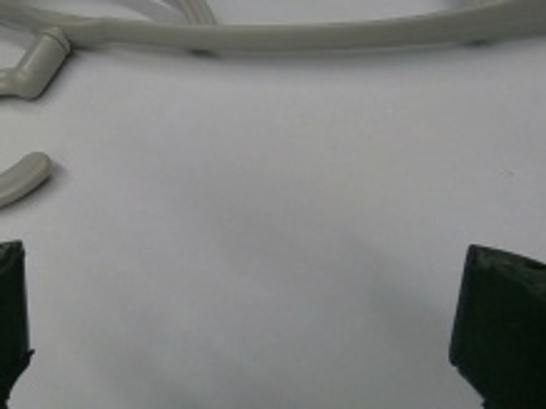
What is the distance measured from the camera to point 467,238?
17.1cm

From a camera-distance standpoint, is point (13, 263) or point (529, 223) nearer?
point (13, 263)

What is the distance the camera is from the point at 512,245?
6.69 inches

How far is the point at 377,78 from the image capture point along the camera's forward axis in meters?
0.211

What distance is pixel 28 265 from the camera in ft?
0.519

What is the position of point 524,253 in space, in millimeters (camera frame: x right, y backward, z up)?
(71, -168, -14)

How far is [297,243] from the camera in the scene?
0.167 m

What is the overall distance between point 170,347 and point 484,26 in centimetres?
16.3

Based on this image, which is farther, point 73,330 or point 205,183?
point 205,183

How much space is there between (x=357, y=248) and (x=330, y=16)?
4.40 inches

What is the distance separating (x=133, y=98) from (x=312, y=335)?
0.112 metres

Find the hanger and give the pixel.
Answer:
[407,31]

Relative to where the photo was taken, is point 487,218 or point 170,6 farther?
point 170,6

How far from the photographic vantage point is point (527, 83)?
8.31 inches

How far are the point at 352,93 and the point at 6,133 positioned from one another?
128 mm

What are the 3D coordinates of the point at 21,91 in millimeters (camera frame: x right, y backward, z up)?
(-95, -195, 43)

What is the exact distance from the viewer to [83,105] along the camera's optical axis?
0.199 metres

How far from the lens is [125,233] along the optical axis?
0.166 metres
